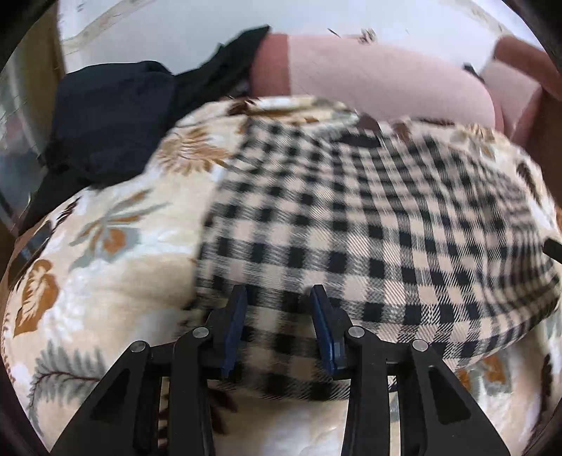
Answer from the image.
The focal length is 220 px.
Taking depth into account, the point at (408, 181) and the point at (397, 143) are 8.6 cm apart.
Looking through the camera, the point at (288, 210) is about 15.7 cm away.
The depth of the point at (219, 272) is 14.3 cm.
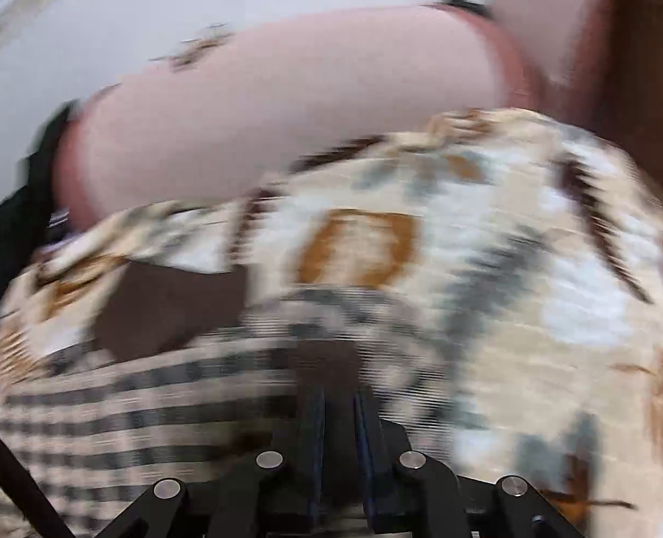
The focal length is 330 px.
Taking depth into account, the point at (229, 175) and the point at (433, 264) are 29.1 cm apart.
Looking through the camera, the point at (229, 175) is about 42.1 cm away.
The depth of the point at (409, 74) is 38.9 cm.
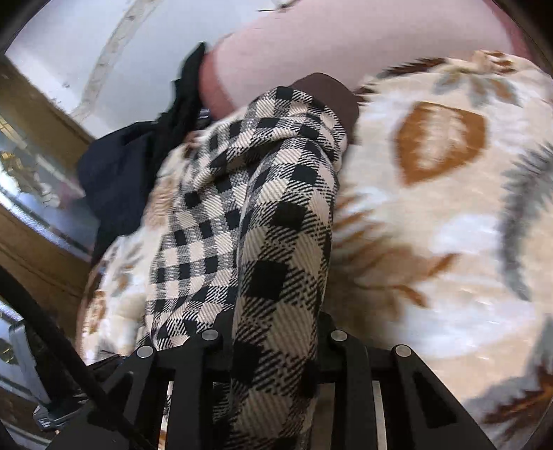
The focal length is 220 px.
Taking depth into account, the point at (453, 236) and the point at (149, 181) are 55.7 cm apart.
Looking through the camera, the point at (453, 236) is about 12.7 cm away.
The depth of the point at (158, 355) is 6.1 cm.
